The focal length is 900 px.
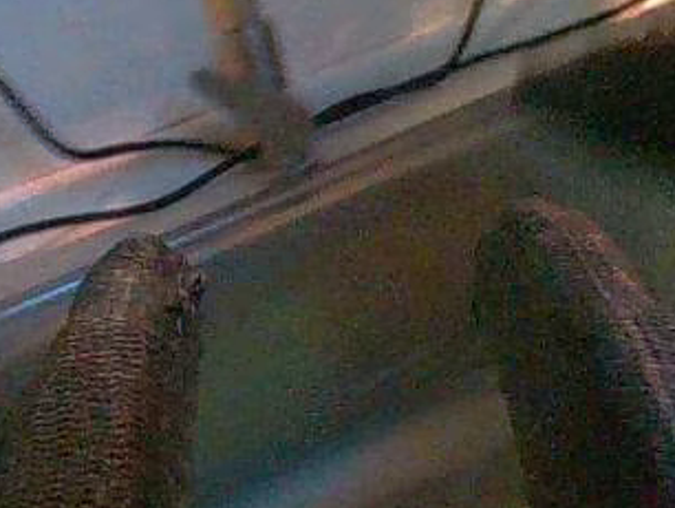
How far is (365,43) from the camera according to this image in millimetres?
575

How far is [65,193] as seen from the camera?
49.9cm

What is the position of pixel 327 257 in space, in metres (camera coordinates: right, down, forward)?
(-0.006, 0.002, 0.497)

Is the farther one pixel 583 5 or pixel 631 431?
pixel 583 5

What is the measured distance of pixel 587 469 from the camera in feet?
0.247

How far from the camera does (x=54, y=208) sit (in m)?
0.496

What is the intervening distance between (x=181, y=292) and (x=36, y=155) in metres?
0.442

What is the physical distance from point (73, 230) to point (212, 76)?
124 mm

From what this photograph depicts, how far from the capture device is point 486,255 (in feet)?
0.350

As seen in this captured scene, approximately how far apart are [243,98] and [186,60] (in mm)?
81

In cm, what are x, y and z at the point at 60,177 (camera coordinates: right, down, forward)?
(-15.9, -4.3, 50.0)

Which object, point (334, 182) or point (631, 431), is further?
point (334, 182)

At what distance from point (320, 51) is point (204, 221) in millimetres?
151

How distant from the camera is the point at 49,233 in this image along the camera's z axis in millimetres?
494

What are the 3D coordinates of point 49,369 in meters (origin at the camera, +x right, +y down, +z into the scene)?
(-0.024, 0.010, 0.074)

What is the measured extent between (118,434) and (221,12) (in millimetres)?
477

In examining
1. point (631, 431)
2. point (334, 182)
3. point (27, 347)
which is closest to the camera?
point (631, 431)

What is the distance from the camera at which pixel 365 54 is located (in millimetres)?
573

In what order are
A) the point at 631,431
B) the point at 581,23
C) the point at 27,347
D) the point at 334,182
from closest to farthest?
the point at 631,431 < the point at 27,347 < the point at 334,182 < the point at 581,23

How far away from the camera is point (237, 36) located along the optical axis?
1.591 feet

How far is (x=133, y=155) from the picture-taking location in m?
0.513

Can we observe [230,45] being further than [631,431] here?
Yes
